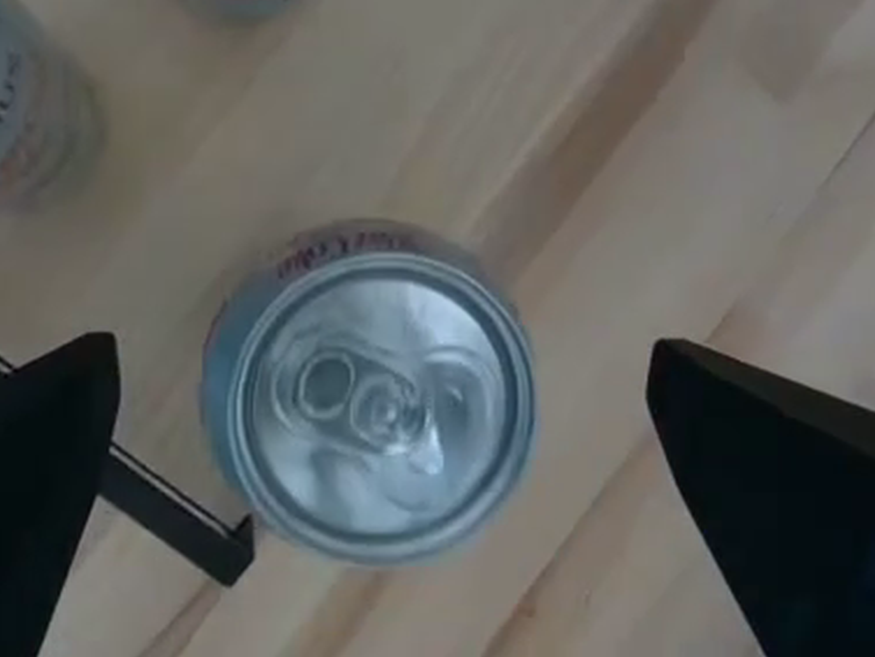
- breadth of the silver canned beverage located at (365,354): 0.056 m
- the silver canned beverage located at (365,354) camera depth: 0.128 m
